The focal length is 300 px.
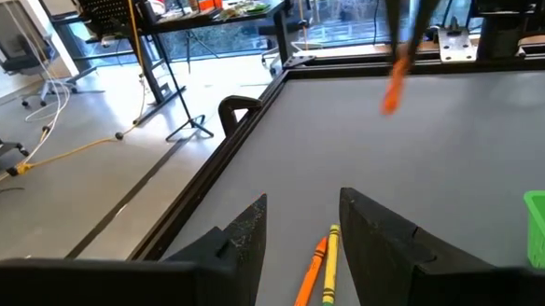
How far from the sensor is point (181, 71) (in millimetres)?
3507

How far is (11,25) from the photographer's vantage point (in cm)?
332.2

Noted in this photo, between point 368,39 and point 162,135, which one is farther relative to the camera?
point 368,39

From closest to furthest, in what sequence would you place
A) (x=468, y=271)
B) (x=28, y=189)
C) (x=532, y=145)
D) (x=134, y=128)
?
(x=468, y=271)
(x=532, y=145)
(x=28, y=189)
(x=134, y=128)

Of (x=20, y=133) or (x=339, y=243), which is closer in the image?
(x=339, y=243)

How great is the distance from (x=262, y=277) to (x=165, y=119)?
8.432 ft

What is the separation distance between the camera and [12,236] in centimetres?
170.7

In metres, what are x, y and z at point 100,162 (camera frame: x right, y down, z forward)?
(-1.282, 0.073, 2.218)

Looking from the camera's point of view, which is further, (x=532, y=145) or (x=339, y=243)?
(x=532, y=145)

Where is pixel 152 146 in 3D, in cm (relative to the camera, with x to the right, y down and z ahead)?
(-91.8, -5.4, 229.2)

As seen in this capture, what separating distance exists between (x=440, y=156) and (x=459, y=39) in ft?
1.14

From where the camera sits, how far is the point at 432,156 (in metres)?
0.36

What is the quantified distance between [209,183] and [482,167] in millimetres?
312

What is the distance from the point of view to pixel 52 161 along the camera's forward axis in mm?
2376

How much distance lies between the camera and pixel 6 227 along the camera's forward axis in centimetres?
179.1

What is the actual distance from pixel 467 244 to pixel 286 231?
160 mm

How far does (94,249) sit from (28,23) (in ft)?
10.96

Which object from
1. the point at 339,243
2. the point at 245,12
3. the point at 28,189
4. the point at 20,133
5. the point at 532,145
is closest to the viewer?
the point at 339,243

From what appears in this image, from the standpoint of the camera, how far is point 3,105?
366.9 centimetres

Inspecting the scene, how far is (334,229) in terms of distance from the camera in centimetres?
29.1

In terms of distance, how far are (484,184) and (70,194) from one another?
7.413 feet

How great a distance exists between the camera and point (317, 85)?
0.57 m

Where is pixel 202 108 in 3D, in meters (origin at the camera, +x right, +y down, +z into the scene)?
(-0.622, -0.396, 2.687)
